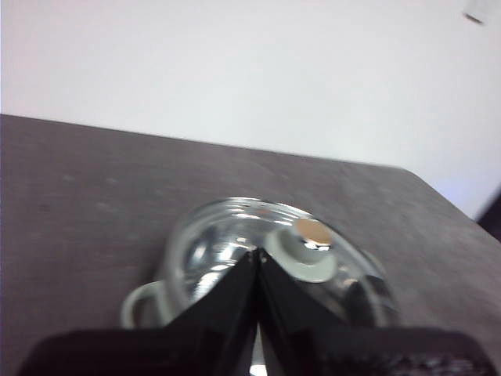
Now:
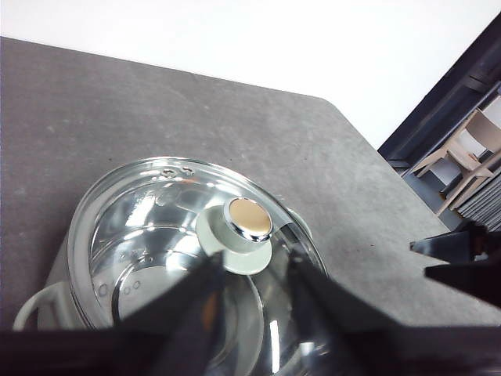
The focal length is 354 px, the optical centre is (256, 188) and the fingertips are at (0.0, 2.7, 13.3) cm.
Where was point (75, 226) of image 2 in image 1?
[171, 242]
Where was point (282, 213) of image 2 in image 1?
[349, 247]
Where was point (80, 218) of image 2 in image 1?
[176, 238]
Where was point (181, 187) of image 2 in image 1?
[256, 222]
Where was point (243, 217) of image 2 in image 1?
[306, 231]
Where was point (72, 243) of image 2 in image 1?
[169, 252]
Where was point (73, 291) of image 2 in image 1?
[168, 285]
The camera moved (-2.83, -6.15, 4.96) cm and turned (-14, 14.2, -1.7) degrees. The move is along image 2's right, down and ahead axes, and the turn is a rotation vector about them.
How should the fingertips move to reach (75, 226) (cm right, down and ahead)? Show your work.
Same point in image 1: (171, 242)
Lens distortion: small
Without the rotation = (171, 242) rotated by (14, -14.2, 1.7) degrees = (70, 151)
Parallax in y = 151 - 226 = -75 px
Pixels from centre = 151 - 188 = -37 px
Depth = (focal length × move down - pixels from centre × move ahead) / parallax = (354 × (-6.15) - (-37) × 4.96) / (-75) = (-2177.1 - (-183.52)) / (-75) = -1993.58 / (-75) = 26.6 cm
Right of the camera ≈ -13.4 cm
Down from the camera ≈ 2.8 cm
From the fingertips = (right, down, depth) - fingertips = (-13.4, 2.8, 26.6) - (0.0, 2.7, 13.3) = (-13.4, 0.1, 13.3) cm
Between the fingers? no
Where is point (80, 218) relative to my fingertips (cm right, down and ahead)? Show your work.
Same point in image 1: (176, 238)
Lens distortion: small
Without the rotation = (176, 238) rotated by (14, -14.2, 1.7) degrees = (76, 147)
Parallax in y = 147 - 218 = -71 px
Pixels from centre = 147 - 188 = -41 px
Depth = (focal length × move down - pixels from centre × move ahead) / parallax = (354 × (-6.15) - (-41) × 4.96) / (-71) = (-2177.1 - (-203.36)) / (-71) = -1973.74 / (-71) = 27.8 cm
Right of the camera = (x - centre x) × depth / focal length = (80 - 256) × 27.8 / 354 = -13.8 cm
Down from the camera = (y - centre y) × depth / focal length = (218 - 188) × 27.8 / 354 = 2.4 cm
From the fingertips = (right, down, depth) - fingertips = (-13.8, 2.4, 27.8) - (0.0, 2.7, 13.3) = (-13.8, -0.3, 14.5) cm
Between the fingers? no
